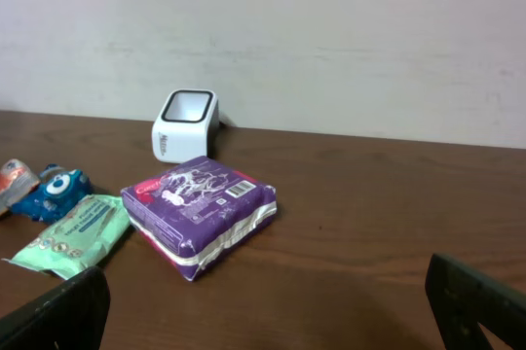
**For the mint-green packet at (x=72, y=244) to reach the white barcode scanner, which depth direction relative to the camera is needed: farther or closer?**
farther

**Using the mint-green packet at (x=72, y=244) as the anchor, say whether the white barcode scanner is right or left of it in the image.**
right

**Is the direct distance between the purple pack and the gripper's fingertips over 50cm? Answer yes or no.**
No.

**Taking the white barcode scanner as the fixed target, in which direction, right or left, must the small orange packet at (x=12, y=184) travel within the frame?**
right

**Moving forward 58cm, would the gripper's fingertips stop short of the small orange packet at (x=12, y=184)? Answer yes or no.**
No.

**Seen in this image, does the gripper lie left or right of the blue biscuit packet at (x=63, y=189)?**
right

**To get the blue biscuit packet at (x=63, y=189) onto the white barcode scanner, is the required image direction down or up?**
up

